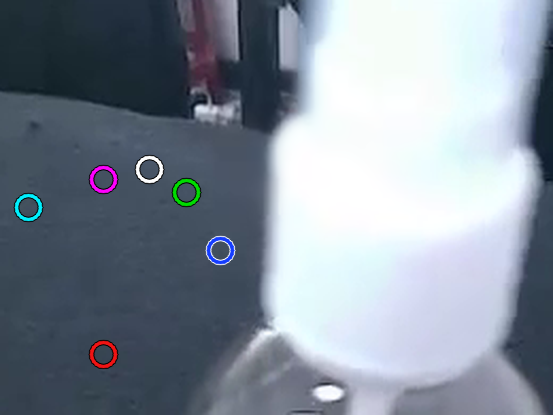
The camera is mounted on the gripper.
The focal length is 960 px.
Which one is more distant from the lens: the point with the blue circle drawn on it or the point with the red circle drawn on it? the point with the blue circle drawn on it
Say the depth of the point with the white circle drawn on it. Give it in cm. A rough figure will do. 34 cm
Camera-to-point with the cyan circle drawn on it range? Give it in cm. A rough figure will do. 32 cm
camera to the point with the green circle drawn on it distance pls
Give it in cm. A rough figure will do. 33 cm
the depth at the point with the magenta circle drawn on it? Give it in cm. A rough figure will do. 33 cm
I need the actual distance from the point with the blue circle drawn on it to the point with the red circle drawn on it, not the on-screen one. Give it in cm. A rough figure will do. 6 cm
